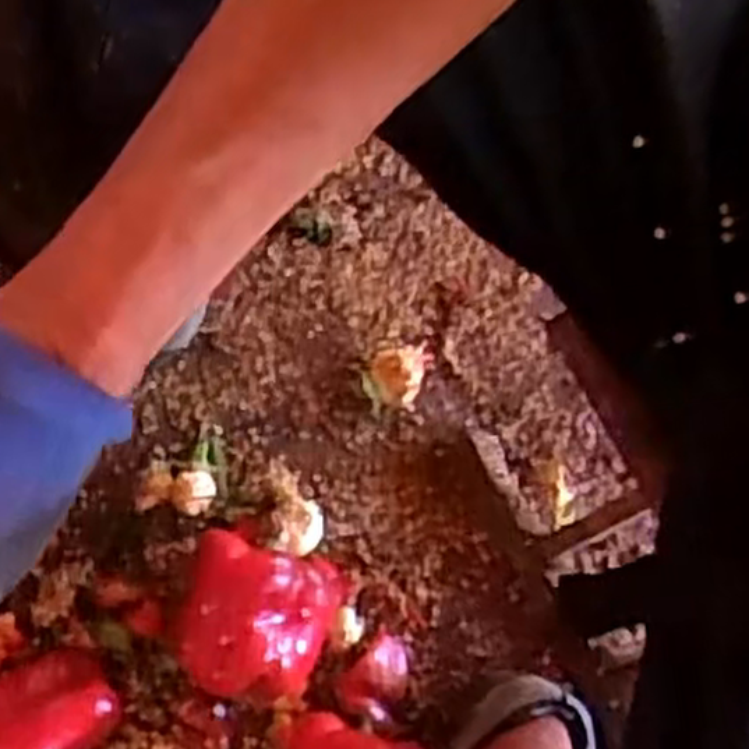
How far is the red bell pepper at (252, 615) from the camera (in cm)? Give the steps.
Edges: (273, 550), (227, 699)
Real span ≈ 10.1 cm
Apparent span = √((273 − 227)² + (699 − 550)²) = 156 px
Focal length ≈ 1110 px
Depth = focal length × real span ÷ apparent span = 1110 × 10.1 ÷ 156 = 71.9 cm
